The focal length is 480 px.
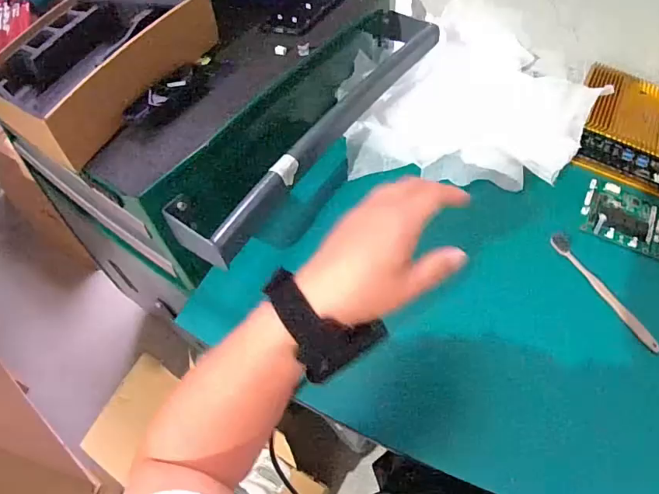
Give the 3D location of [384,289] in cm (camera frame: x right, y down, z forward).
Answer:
(3.6, 2.8, 30.8)

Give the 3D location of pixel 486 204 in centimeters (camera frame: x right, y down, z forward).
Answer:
(17.9, -5.0, 52.9)

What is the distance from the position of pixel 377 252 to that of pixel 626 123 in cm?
41.0

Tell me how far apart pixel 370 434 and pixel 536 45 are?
60.1 cm

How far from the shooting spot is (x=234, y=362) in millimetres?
315

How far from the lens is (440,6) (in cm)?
68.5

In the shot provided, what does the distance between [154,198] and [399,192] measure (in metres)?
0.28

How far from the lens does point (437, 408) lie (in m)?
0.41

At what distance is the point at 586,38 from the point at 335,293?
1.872 ft

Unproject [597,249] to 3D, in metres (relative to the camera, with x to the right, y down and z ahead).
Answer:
(0.294, 0.001, 0.470)

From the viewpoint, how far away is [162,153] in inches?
19.65

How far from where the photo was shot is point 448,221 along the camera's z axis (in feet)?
1.74

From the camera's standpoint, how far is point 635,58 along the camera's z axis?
552 mm

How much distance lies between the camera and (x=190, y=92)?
533 mm

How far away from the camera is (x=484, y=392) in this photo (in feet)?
1.36

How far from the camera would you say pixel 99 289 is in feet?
5.55
